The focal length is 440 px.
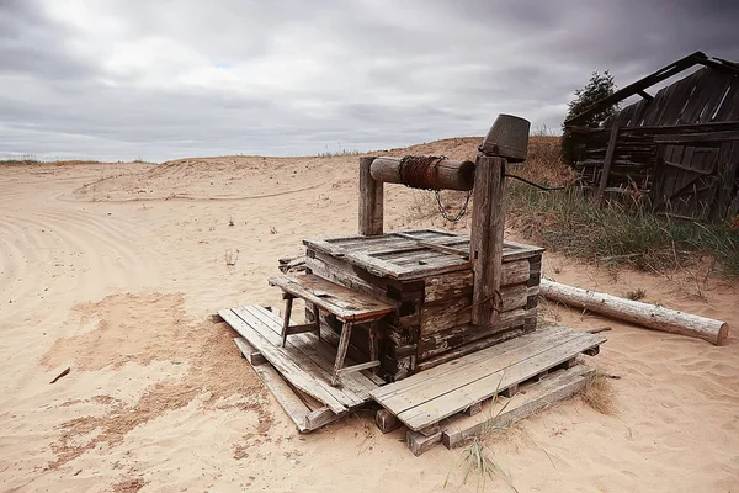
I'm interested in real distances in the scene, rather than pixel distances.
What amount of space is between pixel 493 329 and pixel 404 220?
6130mm

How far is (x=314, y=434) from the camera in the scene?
10.1 feet

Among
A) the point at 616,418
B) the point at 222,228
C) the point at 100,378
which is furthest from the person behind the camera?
the point at 222,228

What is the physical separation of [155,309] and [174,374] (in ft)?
6.12

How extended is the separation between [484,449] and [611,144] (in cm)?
953

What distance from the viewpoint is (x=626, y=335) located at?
479cm

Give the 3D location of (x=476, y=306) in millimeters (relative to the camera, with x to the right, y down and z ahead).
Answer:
(837, 469, 3432)

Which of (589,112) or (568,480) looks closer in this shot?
(568,480)

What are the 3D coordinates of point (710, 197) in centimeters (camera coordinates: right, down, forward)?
(634, -91, 813)

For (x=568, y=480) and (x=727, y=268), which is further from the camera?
(x=727, y=268)

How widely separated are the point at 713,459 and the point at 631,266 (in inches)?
147

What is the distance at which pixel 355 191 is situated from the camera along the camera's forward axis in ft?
41.6

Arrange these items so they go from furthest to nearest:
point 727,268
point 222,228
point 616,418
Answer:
point 222,228 → point 727,268 → point 616,418

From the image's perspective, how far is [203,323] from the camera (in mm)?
5113

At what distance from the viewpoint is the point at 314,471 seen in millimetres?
2717

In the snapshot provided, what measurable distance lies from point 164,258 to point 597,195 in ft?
31.7

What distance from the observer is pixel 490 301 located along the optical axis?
348cm

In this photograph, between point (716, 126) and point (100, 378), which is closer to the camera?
point (100, 378)

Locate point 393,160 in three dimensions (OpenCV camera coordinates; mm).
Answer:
(219, -780, 3979)

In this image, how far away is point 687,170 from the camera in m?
8.59

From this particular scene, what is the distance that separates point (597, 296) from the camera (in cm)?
525

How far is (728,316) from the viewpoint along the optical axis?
4.86 meters

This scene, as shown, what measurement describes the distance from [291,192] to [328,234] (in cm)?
491
